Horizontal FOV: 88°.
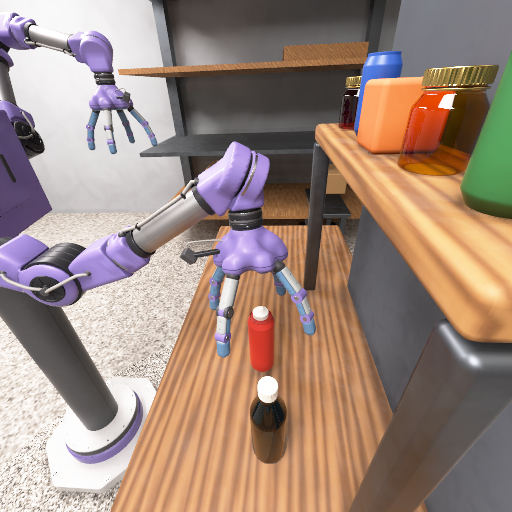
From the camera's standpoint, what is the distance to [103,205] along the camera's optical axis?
3726mm

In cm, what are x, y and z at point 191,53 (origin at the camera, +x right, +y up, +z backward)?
(-66.3, 208.1, -273.6)

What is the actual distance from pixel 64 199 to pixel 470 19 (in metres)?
4.50

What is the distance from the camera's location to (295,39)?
2625 mm

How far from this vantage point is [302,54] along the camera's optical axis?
212.1 cm

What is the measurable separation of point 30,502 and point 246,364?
128.0 cm

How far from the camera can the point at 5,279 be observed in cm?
46.5

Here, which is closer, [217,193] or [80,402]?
[217,193]

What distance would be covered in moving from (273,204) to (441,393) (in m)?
2.71

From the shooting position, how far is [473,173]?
0.19m

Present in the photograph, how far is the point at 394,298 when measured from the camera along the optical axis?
55.6cm

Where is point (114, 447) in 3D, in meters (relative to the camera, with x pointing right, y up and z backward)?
(-0.635, -0.860, -1.195)

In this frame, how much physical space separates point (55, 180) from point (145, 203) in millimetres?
1204

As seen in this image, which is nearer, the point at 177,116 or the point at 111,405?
the point at 111,405

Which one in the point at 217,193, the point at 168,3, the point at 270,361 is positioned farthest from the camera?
the point at 168,3

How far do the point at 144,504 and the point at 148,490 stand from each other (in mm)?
19

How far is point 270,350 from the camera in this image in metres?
0.61

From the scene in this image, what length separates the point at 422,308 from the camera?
0.45m

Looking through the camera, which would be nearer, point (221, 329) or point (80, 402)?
point (221, 329)

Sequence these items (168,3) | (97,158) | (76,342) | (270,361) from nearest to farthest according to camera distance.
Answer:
(270,361)
(76,342)
(168,3)
(97,158)

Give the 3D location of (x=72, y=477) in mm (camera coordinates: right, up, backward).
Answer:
(-794, -958, -1151)

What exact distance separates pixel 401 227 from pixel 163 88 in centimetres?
345.0

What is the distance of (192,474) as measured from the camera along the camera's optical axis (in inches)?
19.16
